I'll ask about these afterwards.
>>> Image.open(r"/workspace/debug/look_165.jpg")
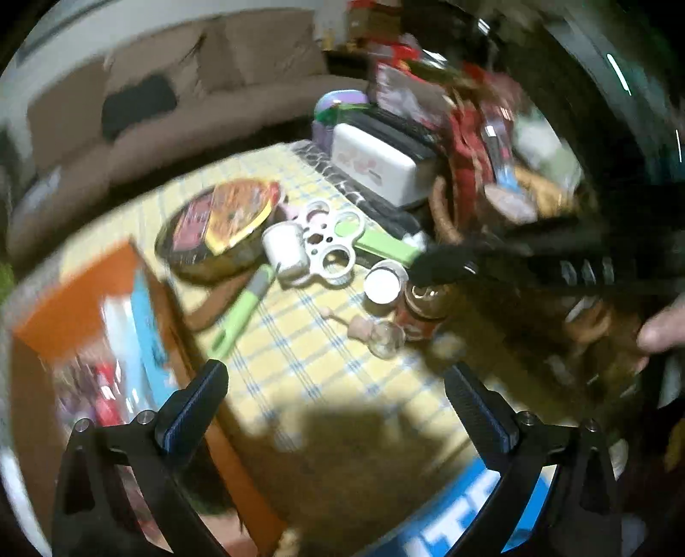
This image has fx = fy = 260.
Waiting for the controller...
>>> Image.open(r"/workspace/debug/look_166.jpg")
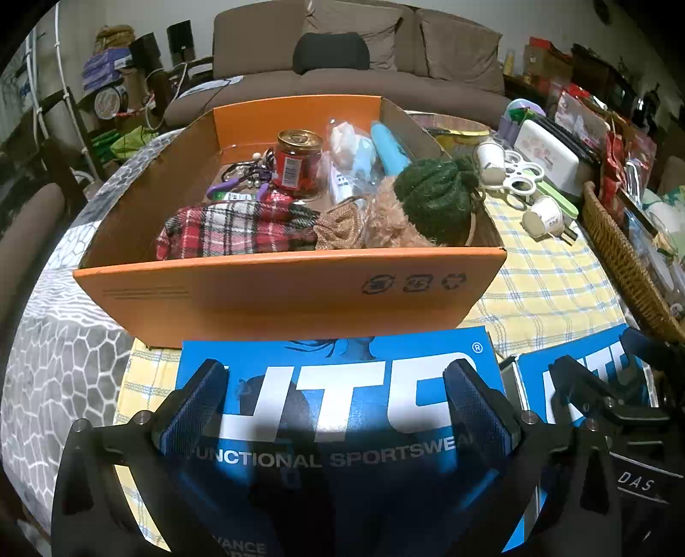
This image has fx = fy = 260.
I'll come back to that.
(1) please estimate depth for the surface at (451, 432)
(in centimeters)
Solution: 9.2
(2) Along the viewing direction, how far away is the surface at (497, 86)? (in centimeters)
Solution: 103.5
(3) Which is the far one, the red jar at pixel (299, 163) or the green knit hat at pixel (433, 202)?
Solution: red jar
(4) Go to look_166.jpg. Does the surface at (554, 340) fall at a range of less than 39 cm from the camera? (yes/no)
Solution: yes
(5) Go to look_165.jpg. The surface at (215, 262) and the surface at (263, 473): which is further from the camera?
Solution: surface at (215, 262)
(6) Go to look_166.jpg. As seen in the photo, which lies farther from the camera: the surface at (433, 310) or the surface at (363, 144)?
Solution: surface at (363, 144)
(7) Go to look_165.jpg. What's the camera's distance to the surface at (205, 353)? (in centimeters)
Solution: 23.9
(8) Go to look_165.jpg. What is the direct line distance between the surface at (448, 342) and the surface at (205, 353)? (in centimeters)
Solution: 25.3
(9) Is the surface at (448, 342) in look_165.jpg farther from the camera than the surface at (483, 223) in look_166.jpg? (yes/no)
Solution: yes
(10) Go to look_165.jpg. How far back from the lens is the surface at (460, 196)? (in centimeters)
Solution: 32.4
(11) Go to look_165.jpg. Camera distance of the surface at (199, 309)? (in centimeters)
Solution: 25.4
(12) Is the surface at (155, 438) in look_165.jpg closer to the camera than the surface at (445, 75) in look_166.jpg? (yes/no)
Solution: yes
